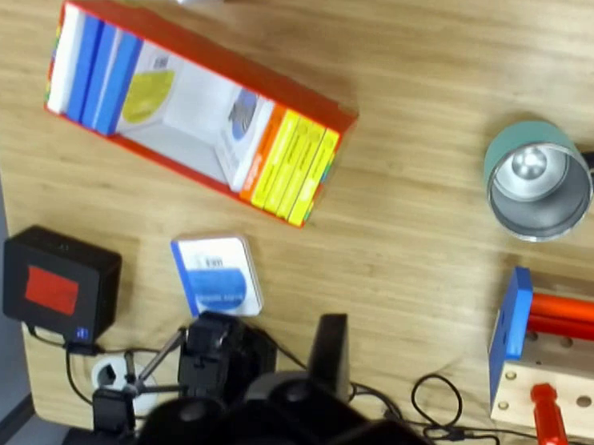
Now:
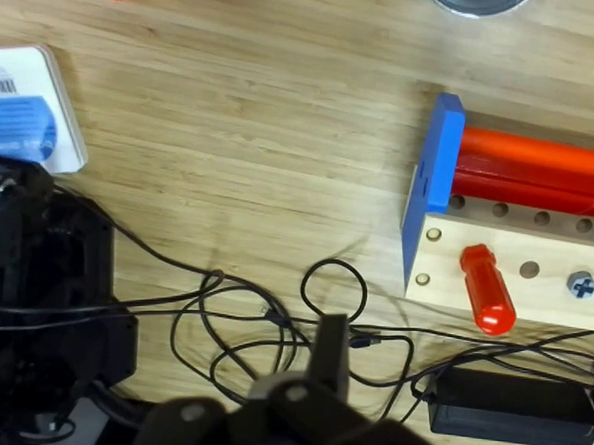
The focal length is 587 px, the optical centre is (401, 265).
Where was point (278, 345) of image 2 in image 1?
hidden
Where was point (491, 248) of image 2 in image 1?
[554, 386]
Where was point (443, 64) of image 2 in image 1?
[518, 241]
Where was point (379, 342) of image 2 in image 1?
[472, 439]
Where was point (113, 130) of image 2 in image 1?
[282, 285]
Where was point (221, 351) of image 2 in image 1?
hidden
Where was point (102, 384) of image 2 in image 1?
out of view
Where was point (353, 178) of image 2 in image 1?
[451, 318]
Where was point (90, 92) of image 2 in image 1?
[269, 262]
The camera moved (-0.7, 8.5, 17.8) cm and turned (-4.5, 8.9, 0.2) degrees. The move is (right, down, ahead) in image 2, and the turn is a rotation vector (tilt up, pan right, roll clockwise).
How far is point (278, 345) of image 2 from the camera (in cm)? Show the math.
Match in image 1: hidden, so can't triangulate
Estimated depth ≈ 60.3 cm
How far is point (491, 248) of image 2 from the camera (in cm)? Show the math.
Match in image 1: (554, 386)
Lens distortion: small
Without the rotation = (554, 386) rotated by (4.5, -8.9, -0.2) degrees = (459, 336)
Disparity in y = 336 − 248 = 88 px
Pixels from centre = 336 − 265 = 71 px
Depth = (focal length × move down − pixels from centre × move ahead) ÷ disparity = (587 × 8.5 − 71 × 17.8) ÷ 88 = (4989.5 − 1263.8) ÷ 88 = 3725.7 ÷ 88 = 42.3 cm
